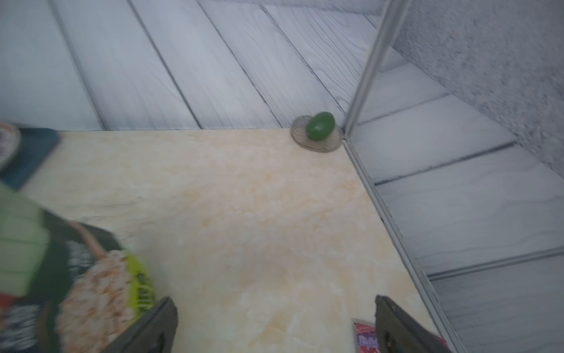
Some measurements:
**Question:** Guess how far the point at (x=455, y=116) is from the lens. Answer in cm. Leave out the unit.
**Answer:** 35.1

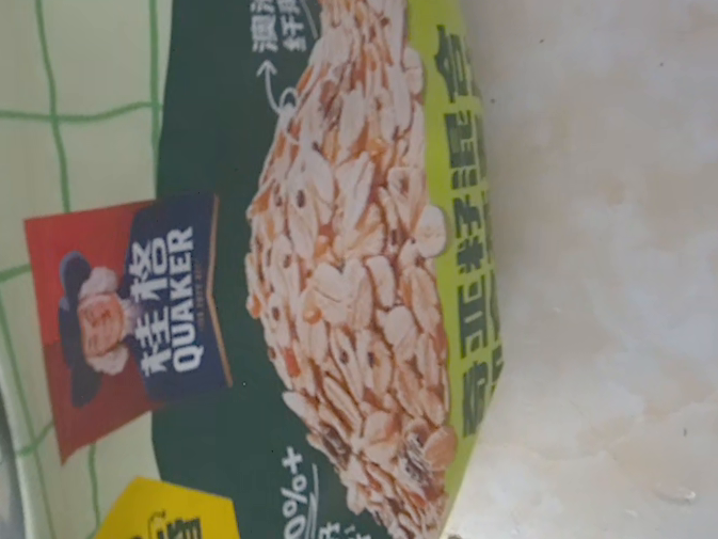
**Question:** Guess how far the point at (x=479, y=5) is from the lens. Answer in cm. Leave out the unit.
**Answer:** 27.1

